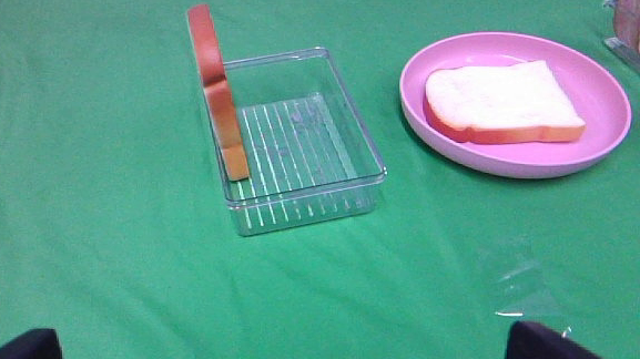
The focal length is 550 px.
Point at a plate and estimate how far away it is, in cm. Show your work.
Pixel: (599, 99)
Edge pixels: (402, 105), (629, 105)
Apparent span = 629 − 402 = 227 px
Actual span ≈ 21.0 cm
Depth = focal length × actual span / apparent span = 550 × 21.0 / 227 = 50.9 cm
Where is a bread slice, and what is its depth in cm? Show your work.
Pixel: (510, 104)
Edge pixels: (424, 105), (569, 100)
Apparent span = √((569 − 424)² + (105 − 100)²) = 145 px
Actual span ≈ 13.4 cm
Depth = focal length × actual span / apparent span = 550 × 13.4 / 145 = 50.8 cm
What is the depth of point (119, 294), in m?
0.428
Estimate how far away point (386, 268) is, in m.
0.435
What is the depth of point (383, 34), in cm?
65.8
